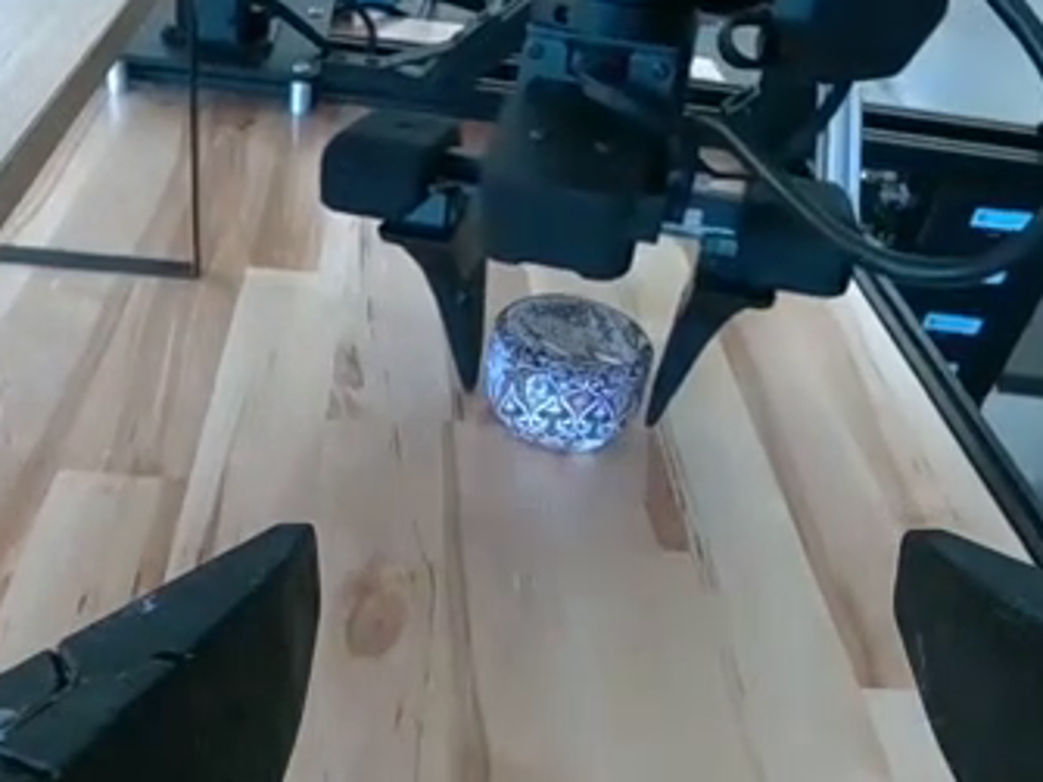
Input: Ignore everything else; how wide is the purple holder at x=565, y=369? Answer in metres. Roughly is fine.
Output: approx. 0.06m
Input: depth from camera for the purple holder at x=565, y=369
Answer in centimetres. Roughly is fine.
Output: approx. 37cm
